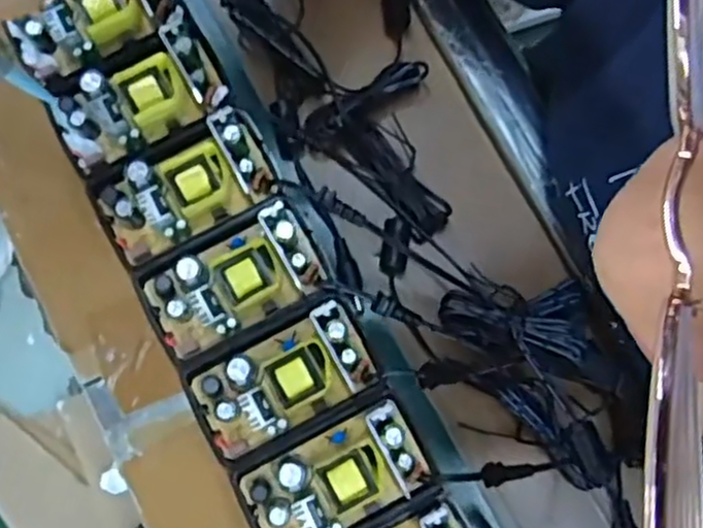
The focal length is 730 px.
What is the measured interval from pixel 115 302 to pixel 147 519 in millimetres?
98

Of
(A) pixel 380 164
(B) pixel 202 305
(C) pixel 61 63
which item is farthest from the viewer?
(A) pixel 380 164

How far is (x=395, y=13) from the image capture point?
410mm

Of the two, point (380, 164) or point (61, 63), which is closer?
point (61, 63)

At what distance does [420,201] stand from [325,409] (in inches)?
4.97

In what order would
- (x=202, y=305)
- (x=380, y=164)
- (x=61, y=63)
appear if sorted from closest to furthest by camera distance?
1. (x=202, y=305)
2. (x=61, y=63)
3. (x=380, y=164)

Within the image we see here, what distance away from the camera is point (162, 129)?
0.344 metres

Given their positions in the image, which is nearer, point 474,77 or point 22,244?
point 22,244

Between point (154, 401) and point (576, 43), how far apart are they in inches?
9.75

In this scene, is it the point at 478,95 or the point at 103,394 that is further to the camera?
the point at 478,95

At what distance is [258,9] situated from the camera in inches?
14.06

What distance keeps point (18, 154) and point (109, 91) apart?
0.056 meters

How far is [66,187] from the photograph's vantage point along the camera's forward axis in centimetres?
34.3

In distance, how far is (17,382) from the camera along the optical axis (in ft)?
1.243

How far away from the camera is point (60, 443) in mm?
372

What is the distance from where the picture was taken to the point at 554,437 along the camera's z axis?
352mm

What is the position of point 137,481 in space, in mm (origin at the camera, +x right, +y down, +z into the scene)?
(-95, 97, 325)

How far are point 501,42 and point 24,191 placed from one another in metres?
0.260

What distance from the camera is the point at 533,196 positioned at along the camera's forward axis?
39.3 cm

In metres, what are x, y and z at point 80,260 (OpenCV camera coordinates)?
(-0.126, -0.002, 0.339)

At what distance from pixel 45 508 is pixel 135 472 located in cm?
7.5

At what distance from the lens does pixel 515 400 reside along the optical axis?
351 mm

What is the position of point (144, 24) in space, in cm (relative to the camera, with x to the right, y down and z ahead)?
(-9.9, -11.5, 35.0)
